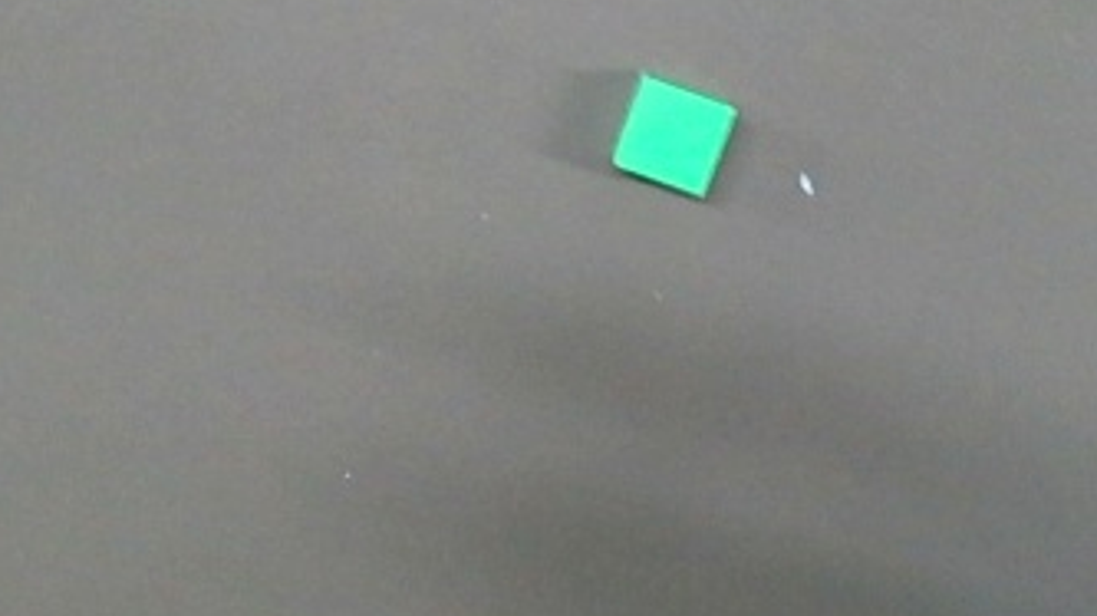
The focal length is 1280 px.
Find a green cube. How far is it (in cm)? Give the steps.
Pixel: (673, 133)
Endpoints: (626, 119), (722, 154)
Span in the image = sqrt((722 - 626)^2 + (154 - 119)^2) = 102 px
Actual span: about 3.9 cm
Distance from the camera = focal length * actual span / span in the image = 1280 * 3.9 / 102 = 48.9 cm
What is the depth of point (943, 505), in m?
0.534
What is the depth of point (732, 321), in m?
0.520
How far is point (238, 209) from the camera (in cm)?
51.5
